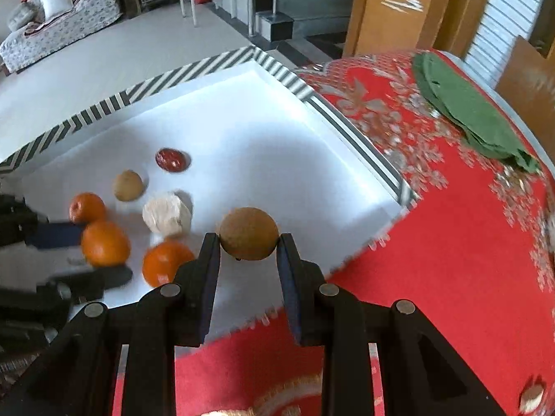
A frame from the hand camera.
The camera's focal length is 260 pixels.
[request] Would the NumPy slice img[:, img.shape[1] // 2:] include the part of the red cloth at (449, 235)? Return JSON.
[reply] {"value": "yes"}
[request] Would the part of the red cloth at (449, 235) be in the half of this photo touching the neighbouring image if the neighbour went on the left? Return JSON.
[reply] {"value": "no"}
